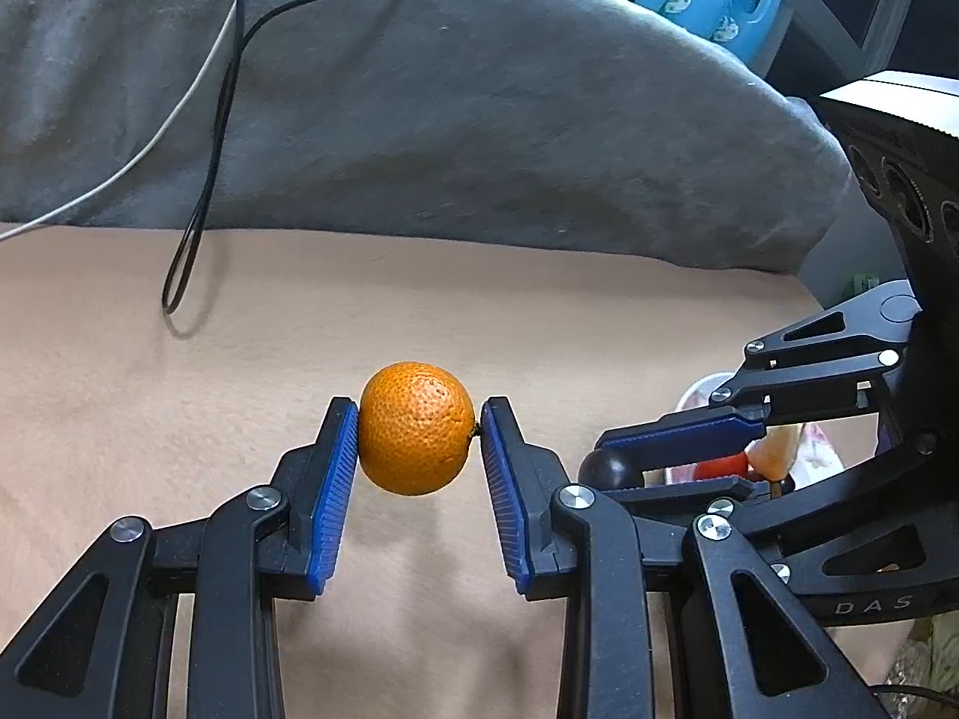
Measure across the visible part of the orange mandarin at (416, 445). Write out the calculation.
True span ~ 3.6 cm
Edges: (416, 362), (416, 495)
Apparent span = 495 - 362 = 133 px
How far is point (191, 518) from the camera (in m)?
0.145
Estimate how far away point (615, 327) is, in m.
0.293
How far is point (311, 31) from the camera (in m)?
0.198
